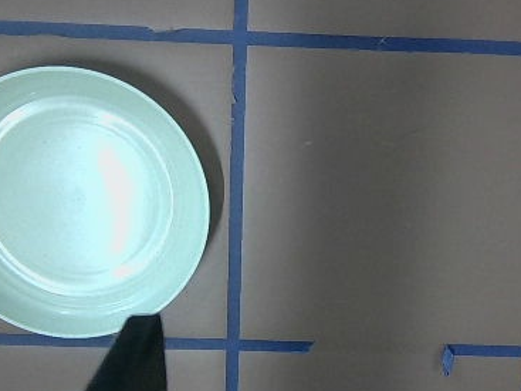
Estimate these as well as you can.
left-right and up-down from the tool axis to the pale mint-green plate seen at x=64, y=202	19.9 centimeters to the left, 5.1 centimeters down.
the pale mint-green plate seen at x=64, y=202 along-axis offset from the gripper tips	31.4 centimeters.
